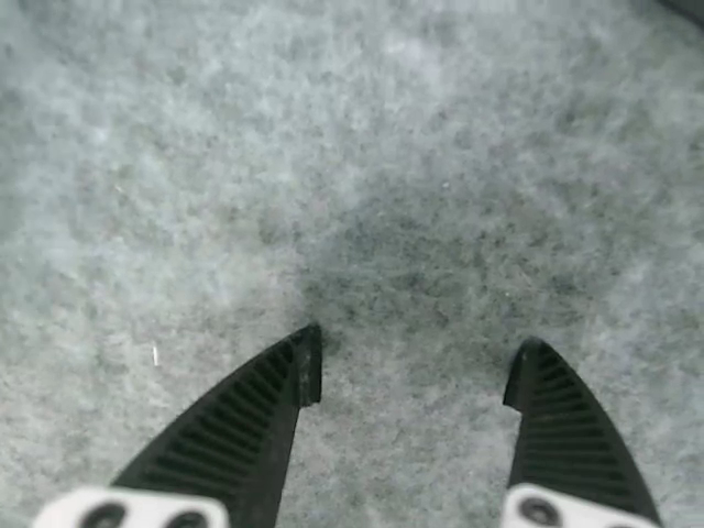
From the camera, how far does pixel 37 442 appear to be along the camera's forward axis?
0.130 metres

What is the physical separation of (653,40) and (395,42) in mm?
50

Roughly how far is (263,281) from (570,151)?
7.2 cm

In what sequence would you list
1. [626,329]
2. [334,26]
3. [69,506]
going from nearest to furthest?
[69,506]
[334,26]
[626,329]

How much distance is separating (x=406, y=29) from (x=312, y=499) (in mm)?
120

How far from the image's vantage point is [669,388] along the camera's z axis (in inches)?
4.98

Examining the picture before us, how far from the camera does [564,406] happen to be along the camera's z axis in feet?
0.324

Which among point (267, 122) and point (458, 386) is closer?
point (267, 122)

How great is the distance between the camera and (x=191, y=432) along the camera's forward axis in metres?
0.085

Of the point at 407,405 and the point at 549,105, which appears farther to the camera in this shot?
the point at 407,405

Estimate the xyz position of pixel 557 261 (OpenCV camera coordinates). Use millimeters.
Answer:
(44, -1, 113)

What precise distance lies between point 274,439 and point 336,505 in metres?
0.061

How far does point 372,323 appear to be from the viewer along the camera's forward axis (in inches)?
4.65

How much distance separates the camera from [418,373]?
123mm

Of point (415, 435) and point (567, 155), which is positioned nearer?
point (567, 155)

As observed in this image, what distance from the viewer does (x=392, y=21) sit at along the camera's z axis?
95mm

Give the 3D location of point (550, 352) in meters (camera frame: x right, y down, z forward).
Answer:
(0.043, 0.020, 0.115)

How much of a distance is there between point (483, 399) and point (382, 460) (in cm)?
3.2

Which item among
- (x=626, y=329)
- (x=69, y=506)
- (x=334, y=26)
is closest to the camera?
(x=69, y=506)

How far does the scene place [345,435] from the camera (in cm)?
13.0

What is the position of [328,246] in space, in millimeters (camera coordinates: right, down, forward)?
(-8, -4, 111)

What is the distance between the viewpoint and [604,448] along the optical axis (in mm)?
89

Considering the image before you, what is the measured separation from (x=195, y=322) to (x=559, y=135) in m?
0.091
